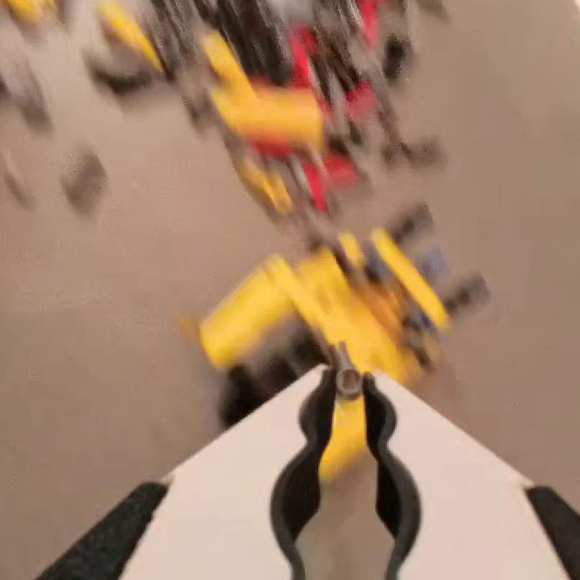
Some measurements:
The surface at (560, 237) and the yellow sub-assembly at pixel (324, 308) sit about twelve centimetres from each other.
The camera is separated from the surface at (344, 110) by twenty-five centimetres.
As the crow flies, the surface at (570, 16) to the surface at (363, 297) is eighteen centimetres.
